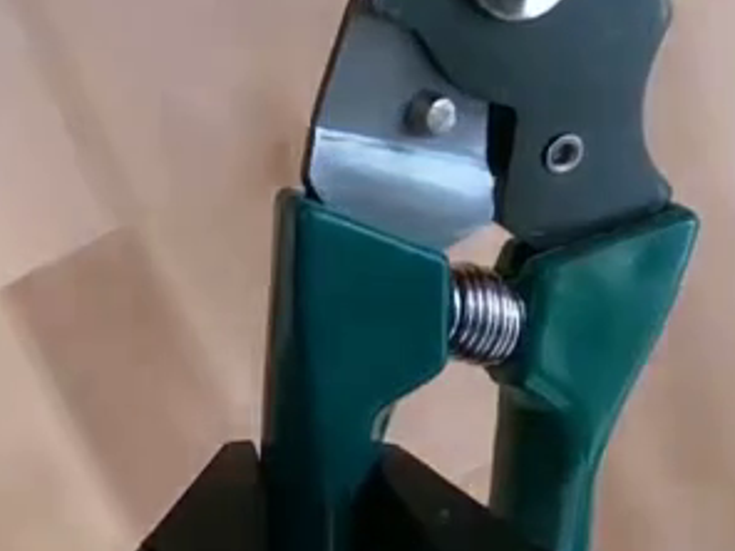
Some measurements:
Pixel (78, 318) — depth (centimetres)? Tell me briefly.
The estimated depth of pixel (78, 318) from the camera is 20.3 centimetres.
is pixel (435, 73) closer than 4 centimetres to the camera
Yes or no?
no
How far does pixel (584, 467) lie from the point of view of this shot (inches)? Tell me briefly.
Pixel (584, 467) sits 4.0 inches from the camera.
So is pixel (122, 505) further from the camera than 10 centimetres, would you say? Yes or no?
yes
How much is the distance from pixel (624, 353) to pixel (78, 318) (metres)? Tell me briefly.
Pixel (624, 353) and pixel (78, 318) sit about 0.148 metres from each other.
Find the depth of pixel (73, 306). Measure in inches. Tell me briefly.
Along the camera's viewing axis, pixel (73, 306) is 8.0 inches out.
